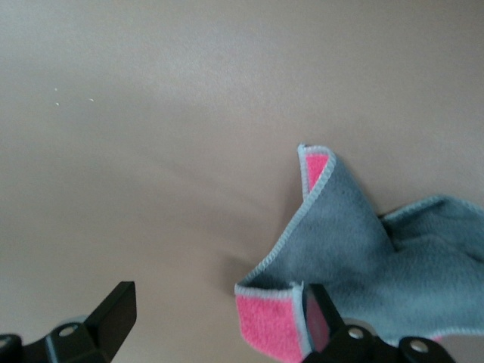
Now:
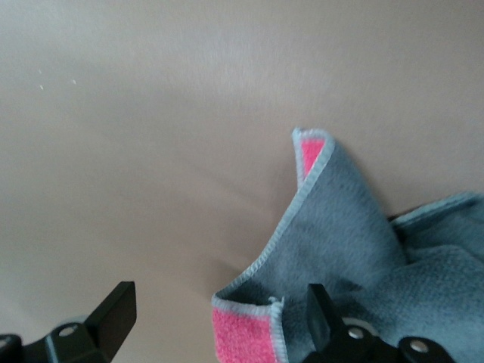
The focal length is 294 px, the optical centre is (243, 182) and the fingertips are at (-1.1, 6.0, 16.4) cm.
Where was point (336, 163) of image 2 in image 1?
[339, 174]
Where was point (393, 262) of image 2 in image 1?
[384, 251]
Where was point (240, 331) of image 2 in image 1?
[265, 312]
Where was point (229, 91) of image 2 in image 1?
[241, 111]
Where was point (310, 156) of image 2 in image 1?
[314, 167]
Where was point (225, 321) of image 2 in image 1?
[251, 305]
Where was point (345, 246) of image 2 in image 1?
[346, 240]
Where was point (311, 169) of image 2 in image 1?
[318, 179]
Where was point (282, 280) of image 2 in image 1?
[291, 272]
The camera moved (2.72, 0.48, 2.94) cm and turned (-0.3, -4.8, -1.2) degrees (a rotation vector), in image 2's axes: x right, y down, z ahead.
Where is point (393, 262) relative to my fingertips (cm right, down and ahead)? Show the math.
Same point in image 1: (384, 251)
Lens distortion: small
Without the rotation = (384, 251) rotated by (0.3, 4.8, 1.2) degrees = (414, 256)
Shift in x = 414 - 393 = 21 px
Pixels from centre = 414 - 243 = 171 px
Depth = (focal length · move right - pixels from centre · move ahead) / shift = (294 · 2.72 - 171 · 2.94) / 21 = (799.68 - 502.74) / 21 = 296.94 / 21 = 14.1 cm
Right of the camera = (x - centre x) · depth / focal length = (393 - 243) · 14.1 / 294 = 7.2 cm
Down from the camera = (y - centre y) · depth / focal length = (262 - 182) · 14.1 / 294 = 3.8 cm
From the fingertips = (right, down, depth) - fingertips = (7.2, 3.8, 14.1) - (-1.1, 6.0, 16.4) = (8.3, -2.2, -2.3) cm
Between the fingers? no
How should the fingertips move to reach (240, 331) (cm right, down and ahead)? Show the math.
Same point in image 1: (265, 312)
Lens distortion: small
Without the rotation = (265, 312) rotated by (0.3, 4.8, 1.2) degrees = (287, 312)
Shift in x = 287 - 240 = 47 px
Pixels from centre = 287 - 243 = 44 px
Depth = (focal length · move right - pixels from centre · move ahead) / shift = (294 · 2.72 - 44 · 2.94) / 47 = (799.68 - 129.36) / 47 = 670.32 / 47 = 14.3 cm
Right of the camera = (x - centre x) · depth / focal length = (240 - 243) · 14.3 / 294 = -0.1 cm
Down from the camera = (y - centre y) · depth / focal length = (331 - 182) · 14.3 / 294 = 7.2 cm
From the fingertips = (right, down, depth) - fingertips = (-0.1, 7.2, 14.3) - (-1.1, 6.0, 16.4) = (1.0, 1.2, -2.1) cm
Between the fingers? maybe
